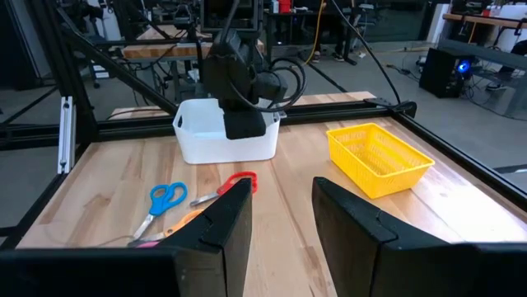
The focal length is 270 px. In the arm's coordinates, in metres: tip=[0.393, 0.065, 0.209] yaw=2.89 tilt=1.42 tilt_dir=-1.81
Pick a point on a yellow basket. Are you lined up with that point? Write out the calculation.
Yellow basket: pixel (383, 164)
Where the gripper would land if lowered vertically: below the image
Error right in the image ≈ 0.203 m
Error up in the image ≈ 0.334 m
Image right, in the arm's axes = (cos(yaw), sin(yaw)) = (cos(2.89), sin(2.89)) = (-0.969, 0.249)
Image up, in the arm's axes = (-sin(yaw), cos(yaw)) = (-0.249, -0.969)
Move = error right · image right + error up · image up = 0.203 · (-0.969, 0.249) + 0.334 · (-0.249, -0.969) = (-0.280, -0.273) m
Goal = tip + move = (0.393, 0.065) + (-0.280, -0.273) = (0.113, -0.208) m
Distance to move = √((-0.280)² + (-0.273)²) = 0.391 m
Lined up (within 0.02 m)? 0.391 ≥ 0.02, so no
